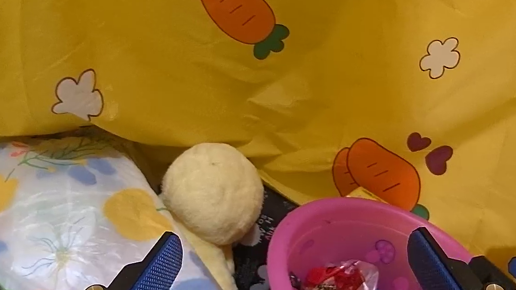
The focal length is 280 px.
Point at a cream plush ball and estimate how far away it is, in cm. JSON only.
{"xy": [212, 188], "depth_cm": 33.1}
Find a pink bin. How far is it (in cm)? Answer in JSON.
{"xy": [333, 230], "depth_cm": 31.5}
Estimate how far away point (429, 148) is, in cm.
38.8
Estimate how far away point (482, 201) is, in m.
0.356
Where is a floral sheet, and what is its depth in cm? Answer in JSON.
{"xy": [71, 215], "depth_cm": 20.9}
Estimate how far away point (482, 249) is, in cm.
35.9
